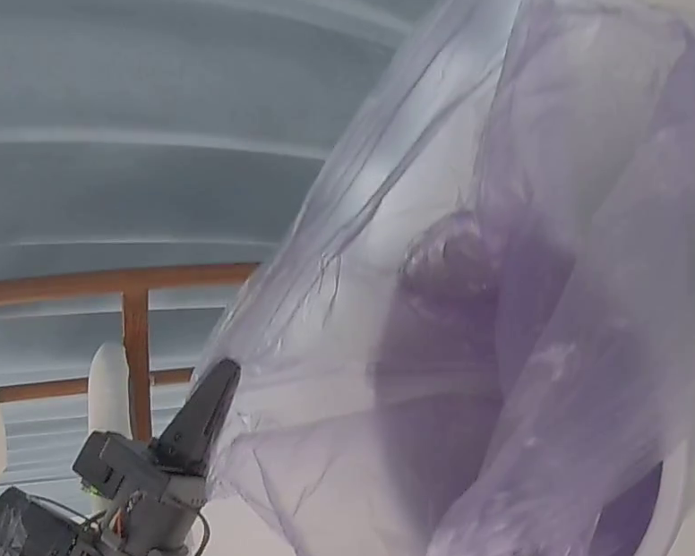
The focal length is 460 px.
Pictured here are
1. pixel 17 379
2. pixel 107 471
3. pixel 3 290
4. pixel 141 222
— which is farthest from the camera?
pixel 17 379

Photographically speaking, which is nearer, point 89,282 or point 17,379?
point 89,282

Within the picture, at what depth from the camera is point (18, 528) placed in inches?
9.20

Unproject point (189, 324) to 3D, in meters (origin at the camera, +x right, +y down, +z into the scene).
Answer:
(-0.300, 0.081, 0.857)

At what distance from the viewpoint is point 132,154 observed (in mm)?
588

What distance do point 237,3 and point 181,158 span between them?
0.226 meters

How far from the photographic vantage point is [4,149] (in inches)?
19.94

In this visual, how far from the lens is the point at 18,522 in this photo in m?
0.236

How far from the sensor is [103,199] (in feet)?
1.909

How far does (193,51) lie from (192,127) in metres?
0.081

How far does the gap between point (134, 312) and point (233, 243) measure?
20.4 cm

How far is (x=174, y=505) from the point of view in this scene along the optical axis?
26.4 centimetres

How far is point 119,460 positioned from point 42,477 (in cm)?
212.9

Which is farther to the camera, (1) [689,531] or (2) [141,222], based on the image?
(2) [141,222]

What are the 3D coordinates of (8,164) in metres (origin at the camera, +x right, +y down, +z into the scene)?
(-0.420, -0.161, 0.513)

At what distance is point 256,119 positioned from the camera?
1.727 ft

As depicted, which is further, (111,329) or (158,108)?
(111,329)

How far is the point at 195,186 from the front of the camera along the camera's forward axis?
25.05 inches

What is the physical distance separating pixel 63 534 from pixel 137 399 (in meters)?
0.267

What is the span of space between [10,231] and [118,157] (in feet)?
0.561

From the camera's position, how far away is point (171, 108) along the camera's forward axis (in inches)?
18.89

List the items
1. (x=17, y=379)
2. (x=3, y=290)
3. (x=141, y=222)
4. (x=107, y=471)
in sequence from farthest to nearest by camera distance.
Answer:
(x=17, y=379) > (x=141, y=222) > (x=3, y=290) > (x=107, y=471)

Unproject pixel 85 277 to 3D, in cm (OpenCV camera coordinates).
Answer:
(-29.2, -1.1, 48.5)
